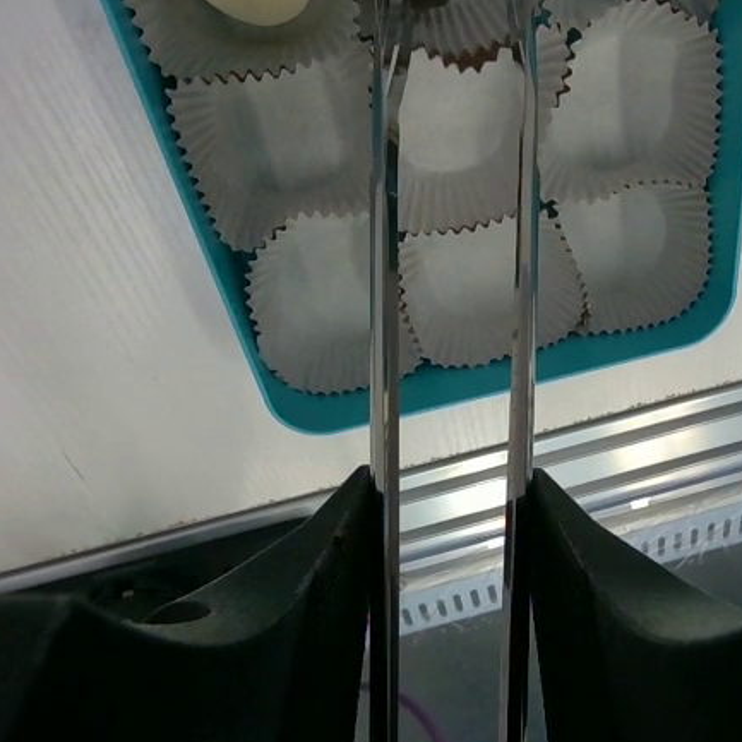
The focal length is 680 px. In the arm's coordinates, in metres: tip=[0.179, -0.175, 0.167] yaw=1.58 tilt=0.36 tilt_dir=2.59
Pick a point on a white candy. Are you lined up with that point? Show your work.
White candy: at (254, 11)
Spot straight below the gripper: (382, 258)
Gap right in the image ≈ -0.035 m
Gap up in the image ≈ 0.085 m
Image right, in the arm's axes = (cos(yaw), sin(yaw)) = (cos(1.58), sin(1.58)) = (-0.009, 1.000)
Image up, in the arm's axes = (-sin(yaw), cos(yaw)) = (-1.000, -0.009)
Move = gap right × image right + gap up × image up = -0.035 × (-0.009, 1.000) + 0.085 × (-1.000, -0.009) = (-0.085, -0.036) m
Target = tip + move = (0.179, -0.175) + (-0.085, -0.036) = (0.094, -0.211) m
Length of the move = √((-0.085)² + (-0.036)²) = 0.092 m
Lined up (within 0.02 m)? 0.092 ≥ 0.02, so no
